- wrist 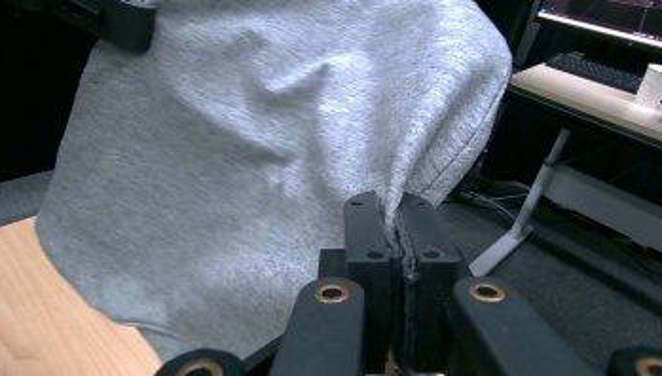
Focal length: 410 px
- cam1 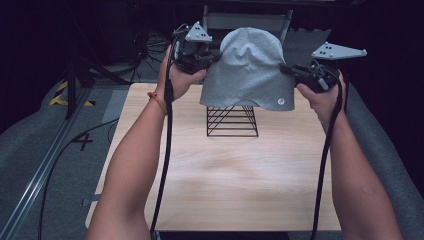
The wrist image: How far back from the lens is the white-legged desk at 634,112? 982mm
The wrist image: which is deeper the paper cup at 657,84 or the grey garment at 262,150 the paper cup
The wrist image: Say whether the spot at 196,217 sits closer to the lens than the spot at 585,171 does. yes
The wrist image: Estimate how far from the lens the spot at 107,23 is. 188mm
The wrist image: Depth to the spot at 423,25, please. 172mm
